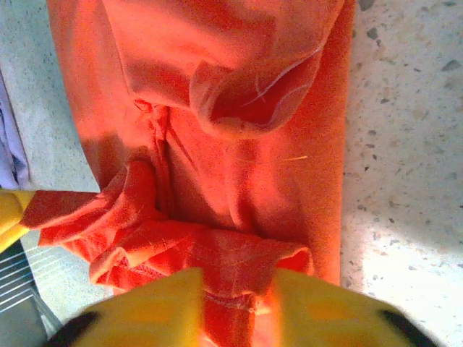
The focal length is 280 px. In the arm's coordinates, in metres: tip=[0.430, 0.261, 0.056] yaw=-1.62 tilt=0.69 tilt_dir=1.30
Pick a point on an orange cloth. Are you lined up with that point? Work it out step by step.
Orange cloth: at (207, 103)
Spot straight below the gripper: (250, 269)
Gap right in the image ~ -0.023 m
Gap up in the image ~ 0.056 m
Image right, in the arm's axes = (cos(yaw), sin(yaw)) = (cos(-1.62), sin(-1.62)) = (-0.049, -0.999)
Image up, in the arm's axes = (-sin(yaw), cos(yaw)) = (0.999, -0.049)
Move = gap right * image right + gap up * image up = -0.023 * (-0.049, -0.999) + 0.056 * (0.999, -0.049) = (0.057, 0.020) m
Goal = tip + move = (0.430, 0.261) + (0.057, 0.020) = (0.487, 0.281) m
Distance to move = sqrt(0.057**2 + 0.020**2) = 0.060 m
Lined up (within 0.02 m)? 0.060 >= 0.02, so no
